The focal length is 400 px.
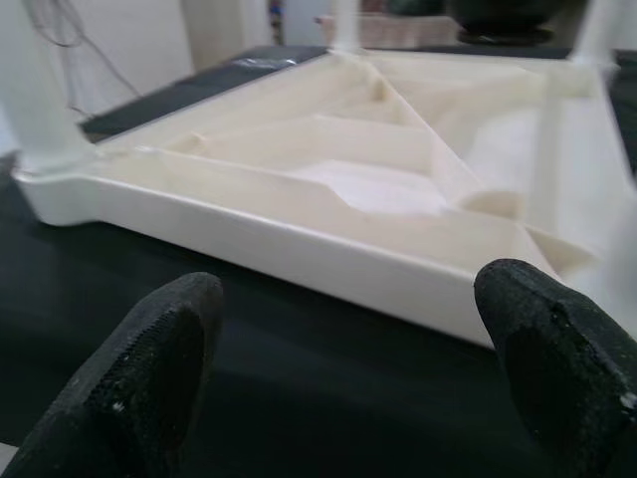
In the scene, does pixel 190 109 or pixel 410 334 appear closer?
pixel 410 334

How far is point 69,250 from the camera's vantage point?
0.26 m

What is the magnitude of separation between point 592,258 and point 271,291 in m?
0.15

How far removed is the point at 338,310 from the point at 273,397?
55 mm

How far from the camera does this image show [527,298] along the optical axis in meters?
0.08

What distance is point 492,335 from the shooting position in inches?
3.71

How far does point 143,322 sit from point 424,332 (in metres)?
0.15

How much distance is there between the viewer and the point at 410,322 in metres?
0.19

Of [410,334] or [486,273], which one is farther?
[410,334]

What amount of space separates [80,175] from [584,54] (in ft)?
1.79

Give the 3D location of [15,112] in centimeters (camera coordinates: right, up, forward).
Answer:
(-19.8, 8.0, 26.3)

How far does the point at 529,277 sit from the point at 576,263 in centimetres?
10.0

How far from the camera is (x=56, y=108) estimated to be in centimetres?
26.5

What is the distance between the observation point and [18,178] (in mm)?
274

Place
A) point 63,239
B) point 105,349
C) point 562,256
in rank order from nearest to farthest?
point 105,349
point 562,256
point 63,239

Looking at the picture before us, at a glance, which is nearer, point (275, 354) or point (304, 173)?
point (275, 354)

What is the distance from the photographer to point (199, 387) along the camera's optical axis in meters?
0.08

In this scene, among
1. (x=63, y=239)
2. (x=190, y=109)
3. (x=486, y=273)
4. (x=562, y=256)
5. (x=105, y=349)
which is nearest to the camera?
(x=105, y=349)

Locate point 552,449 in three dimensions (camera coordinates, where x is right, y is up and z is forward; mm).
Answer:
(41, -38, 70)

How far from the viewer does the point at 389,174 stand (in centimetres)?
31.8

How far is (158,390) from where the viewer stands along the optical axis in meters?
0.07

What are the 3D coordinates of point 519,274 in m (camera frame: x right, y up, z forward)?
(0.042, -0.008, 0.085)

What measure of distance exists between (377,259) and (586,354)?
0.390 ft
